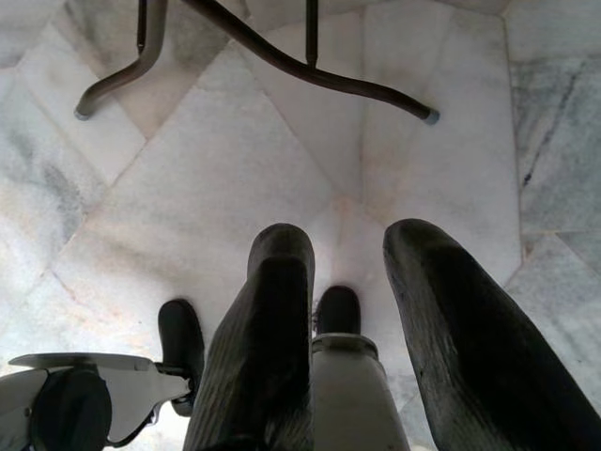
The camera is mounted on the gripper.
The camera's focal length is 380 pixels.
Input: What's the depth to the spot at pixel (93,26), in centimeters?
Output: 69.4 cm.
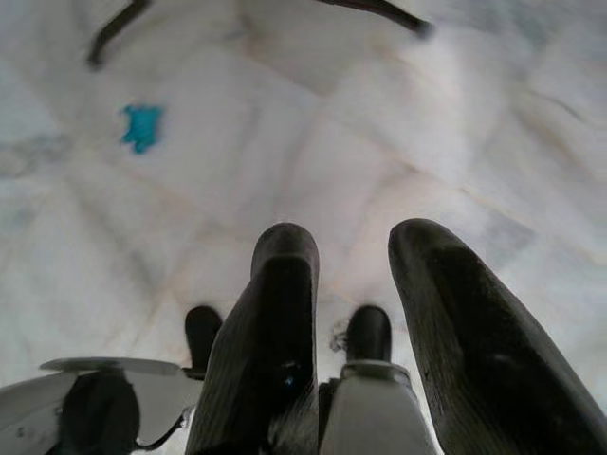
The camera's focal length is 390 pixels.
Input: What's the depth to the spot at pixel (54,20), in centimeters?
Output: 81.3 cm.
